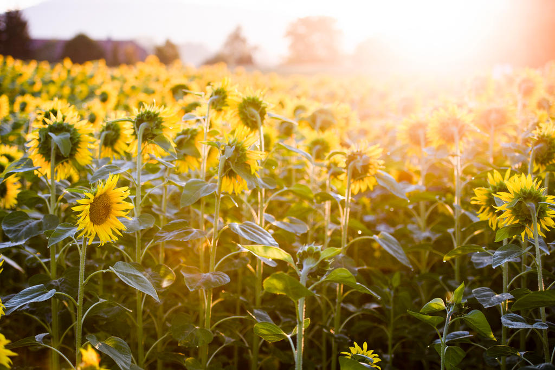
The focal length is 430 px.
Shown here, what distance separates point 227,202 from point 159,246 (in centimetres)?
57

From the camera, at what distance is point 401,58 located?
28.5 metres

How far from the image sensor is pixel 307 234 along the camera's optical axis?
249 cm

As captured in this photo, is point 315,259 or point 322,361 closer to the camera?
point 315,259

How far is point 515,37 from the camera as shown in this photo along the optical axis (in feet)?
50.4

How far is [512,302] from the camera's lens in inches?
70.3

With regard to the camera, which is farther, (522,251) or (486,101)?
(486,101)

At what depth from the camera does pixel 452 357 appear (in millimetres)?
1396

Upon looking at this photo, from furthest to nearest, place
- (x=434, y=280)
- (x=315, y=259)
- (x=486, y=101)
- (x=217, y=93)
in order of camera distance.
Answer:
(x=486, y=101) → (x=434, y=280) → (x=217, y=93) → (x=315, y=259)

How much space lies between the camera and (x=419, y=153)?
2.71 meters

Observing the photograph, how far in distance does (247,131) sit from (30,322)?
174cm

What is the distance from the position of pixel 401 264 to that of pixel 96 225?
78.7 inches

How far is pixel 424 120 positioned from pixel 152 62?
8.31 m

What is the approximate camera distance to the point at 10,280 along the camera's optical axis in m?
2.38

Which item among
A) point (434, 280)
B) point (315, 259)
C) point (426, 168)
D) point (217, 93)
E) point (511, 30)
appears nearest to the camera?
point (315, 259)

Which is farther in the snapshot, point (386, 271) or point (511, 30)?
point (511, 30)

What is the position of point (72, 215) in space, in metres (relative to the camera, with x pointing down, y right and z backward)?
(0.12, -0.82, -1.74)

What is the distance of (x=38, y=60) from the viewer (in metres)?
21.9

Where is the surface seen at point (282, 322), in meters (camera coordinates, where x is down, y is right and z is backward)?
(0.62, 0.02, -1.96)

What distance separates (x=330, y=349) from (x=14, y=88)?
6.06 meters

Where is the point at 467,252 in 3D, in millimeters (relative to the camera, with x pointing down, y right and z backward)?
(245, 692, -1583)

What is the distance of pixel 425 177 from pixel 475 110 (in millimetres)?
505

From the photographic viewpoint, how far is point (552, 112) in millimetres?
2879
